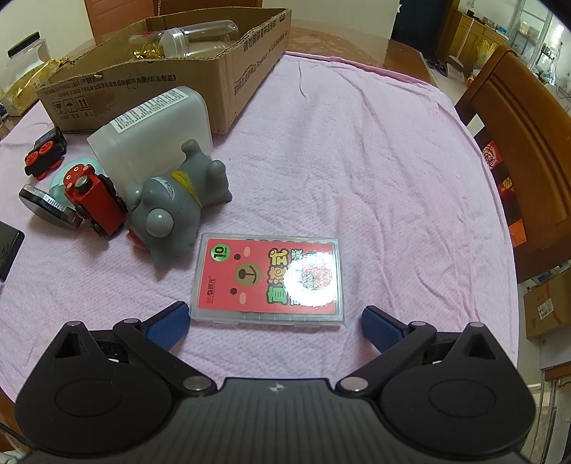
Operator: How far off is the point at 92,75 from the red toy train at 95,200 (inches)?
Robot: About 5.4 inches.
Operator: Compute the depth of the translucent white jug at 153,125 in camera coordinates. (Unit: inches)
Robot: About 5.7 inches.
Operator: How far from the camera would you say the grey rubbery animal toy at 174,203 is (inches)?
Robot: About 5.6 inches.
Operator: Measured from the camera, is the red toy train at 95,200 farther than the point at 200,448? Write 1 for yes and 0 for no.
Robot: 1
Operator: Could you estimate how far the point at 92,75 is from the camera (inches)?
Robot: About 6.3 inches.
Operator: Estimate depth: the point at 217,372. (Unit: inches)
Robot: About 5.2 inches.
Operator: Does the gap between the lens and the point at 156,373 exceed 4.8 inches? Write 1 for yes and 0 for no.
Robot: 0
